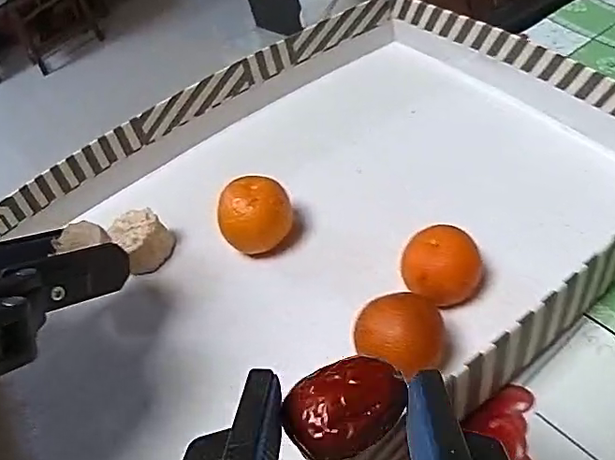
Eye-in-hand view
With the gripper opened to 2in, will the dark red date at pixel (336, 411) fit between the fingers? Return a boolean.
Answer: True
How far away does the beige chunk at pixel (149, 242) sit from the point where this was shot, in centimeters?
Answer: Around 25.5cm.
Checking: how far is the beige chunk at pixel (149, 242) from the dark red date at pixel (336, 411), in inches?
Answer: Around 6.6in.
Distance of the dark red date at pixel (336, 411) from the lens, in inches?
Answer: Around 4.5in.
